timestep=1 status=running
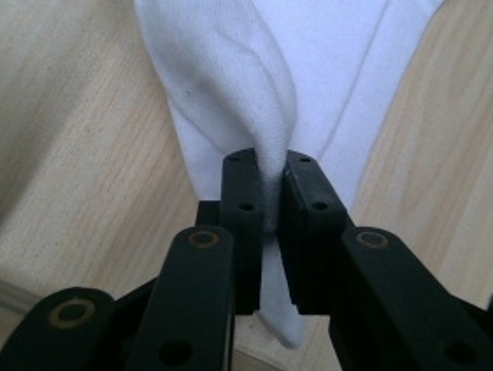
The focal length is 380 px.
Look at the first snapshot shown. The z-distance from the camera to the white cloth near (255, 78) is 0.090 meters.
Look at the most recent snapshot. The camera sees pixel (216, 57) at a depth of 0.091 meters.
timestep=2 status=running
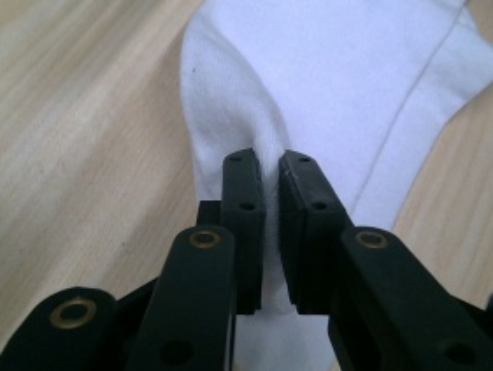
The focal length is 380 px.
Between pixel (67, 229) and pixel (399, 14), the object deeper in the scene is pixel (399, 14).
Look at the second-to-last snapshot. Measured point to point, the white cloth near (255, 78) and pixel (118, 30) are 0.052 meters apart.
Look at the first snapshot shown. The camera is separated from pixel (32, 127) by 0.107 meters.
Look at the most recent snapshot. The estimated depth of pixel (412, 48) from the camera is 0.152 meters.
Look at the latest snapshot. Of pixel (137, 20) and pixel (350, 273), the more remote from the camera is pixel (137, 20).
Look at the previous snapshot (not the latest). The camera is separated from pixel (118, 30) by 0.114 meters.
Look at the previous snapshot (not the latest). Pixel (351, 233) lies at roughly 0.074 meters from the camera.
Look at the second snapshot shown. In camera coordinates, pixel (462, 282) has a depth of 0.139 meters.
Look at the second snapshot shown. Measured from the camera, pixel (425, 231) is 0.141 meters away.
